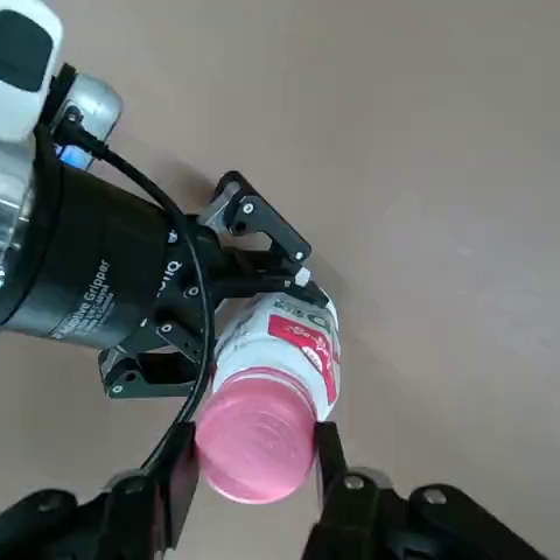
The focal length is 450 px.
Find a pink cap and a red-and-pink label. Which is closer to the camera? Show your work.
Pink cap: pixel (254, 426), depth: about 14.2 cm
Red-and-pink label: pixel (309, 341), depth: about 19.7 cm
Depths: 14.2 < 19.7
Answer: pink cap
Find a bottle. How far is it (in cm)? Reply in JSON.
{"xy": [275, 382], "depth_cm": 15.3}
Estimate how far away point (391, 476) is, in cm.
35.3
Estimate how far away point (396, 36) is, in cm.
31.7
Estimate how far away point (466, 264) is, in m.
0.332
